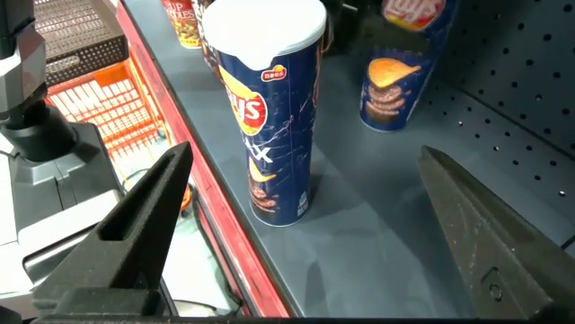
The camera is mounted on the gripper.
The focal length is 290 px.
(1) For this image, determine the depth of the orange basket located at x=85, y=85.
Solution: 73.3 cm
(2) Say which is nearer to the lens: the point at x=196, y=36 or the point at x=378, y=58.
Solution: the point at x=378, y=58
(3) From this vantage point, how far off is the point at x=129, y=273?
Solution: 7.4 cm
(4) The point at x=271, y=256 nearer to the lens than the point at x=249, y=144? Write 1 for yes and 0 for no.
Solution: 0
